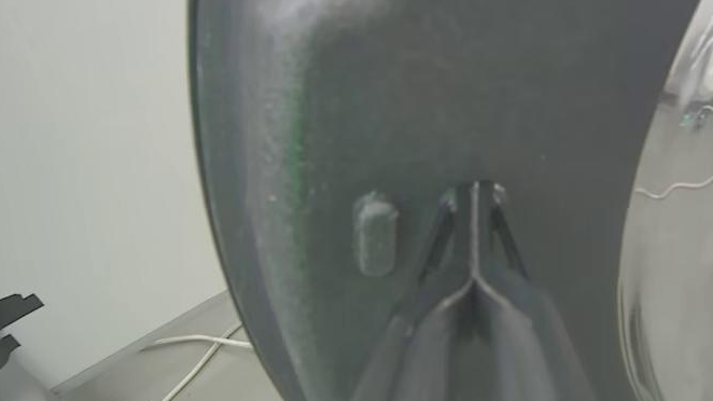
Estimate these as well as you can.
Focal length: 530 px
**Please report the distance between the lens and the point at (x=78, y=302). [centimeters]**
about 84.6 cm

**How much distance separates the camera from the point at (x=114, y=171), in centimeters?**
about 79.4 cm

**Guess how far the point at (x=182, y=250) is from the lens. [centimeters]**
about 88.6 cm

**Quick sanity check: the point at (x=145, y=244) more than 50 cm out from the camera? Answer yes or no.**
yes

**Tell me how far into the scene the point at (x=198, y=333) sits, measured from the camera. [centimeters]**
about 100.9 cm

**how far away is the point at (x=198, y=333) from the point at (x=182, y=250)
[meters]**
about 0.197 m

